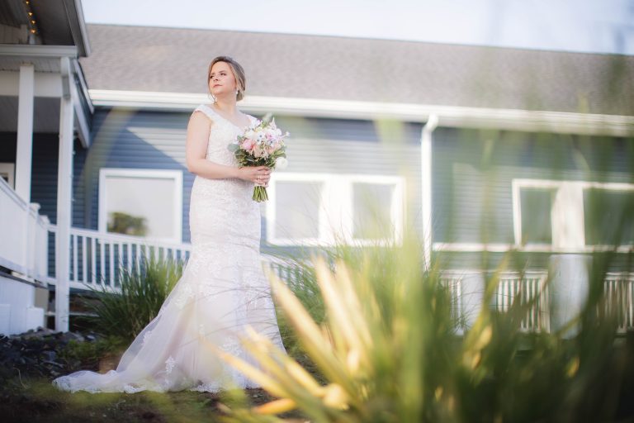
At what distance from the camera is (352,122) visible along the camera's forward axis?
11.5 meters

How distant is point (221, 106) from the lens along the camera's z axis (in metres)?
4.19

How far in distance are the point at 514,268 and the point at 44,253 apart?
759 centimetres

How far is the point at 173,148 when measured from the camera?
10844 millimetres

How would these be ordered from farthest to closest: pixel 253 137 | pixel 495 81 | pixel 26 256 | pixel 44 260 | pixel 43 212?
pixel 43 212, pixel 44 260, pixel 26 256, pixel 253 137, pixel 495 81

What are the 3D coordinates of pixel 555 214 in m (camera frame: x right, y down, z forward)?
(0.39, 0.00, 1.06)

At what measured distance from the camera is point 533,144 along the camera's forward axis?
4.08 ft

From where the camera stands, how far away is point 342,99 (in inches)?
463

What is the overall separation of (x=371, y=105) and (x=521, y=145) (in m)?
10.0

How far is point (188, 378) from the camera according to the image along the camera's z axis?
12.3 feet

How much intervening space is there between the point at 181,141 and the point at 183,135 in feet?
0.40

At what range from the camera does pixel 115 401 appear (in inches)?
127

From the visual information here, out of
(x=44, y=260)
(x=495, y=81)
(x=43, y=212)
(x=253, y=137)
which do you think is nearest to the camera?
(x=495, y=81)

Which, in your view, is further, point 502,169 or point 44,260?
point 44,260

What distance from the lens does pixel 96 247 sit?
10.1 m

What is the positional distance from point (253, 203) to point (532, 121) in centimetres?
308

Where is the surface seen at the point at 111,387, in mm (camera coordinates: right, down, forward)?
(-1112, 951, 3516)

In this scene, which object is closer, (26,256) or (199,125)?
(199,125)

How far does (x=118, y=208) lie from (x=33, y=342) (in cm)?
606

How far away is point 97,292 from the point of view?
5898 millimetres

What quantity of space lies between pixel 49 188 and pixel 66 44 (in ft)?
10.6

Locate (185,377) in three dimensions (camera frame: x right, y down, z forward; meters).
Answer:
(-0.76, 0.96, 3.75)

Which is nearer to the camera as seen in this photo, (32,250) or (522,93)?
(522,93)
